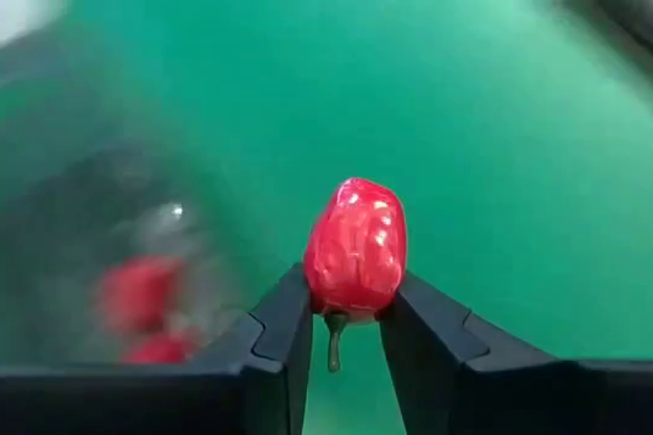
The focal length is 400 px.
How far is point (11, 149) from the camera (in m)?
0.242
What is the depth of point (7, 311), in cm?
21.5
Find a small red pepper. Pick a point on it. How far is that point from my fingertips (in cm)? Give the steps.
Where the fingertips would meet: at (356, 285), depth ≈ 10.9 cm
Small red pepper: at (355, 247), depth ≈ 8.7 cm
Ahead = object depth - fingertip depth = 8.7 - 10.9 = -2.2 cm
Right of the fingertips ≈ -0.2 cm
Down from the fingertips ≈ -1.2 cm
Straight-line distance = sqrt(ahead^2 + right^2 + down^2) = sqrt((-2.2)^2 + (-0.2)^2 + (-1.2)^2) = 2.5 cm
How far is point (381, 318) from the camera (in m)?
0.096
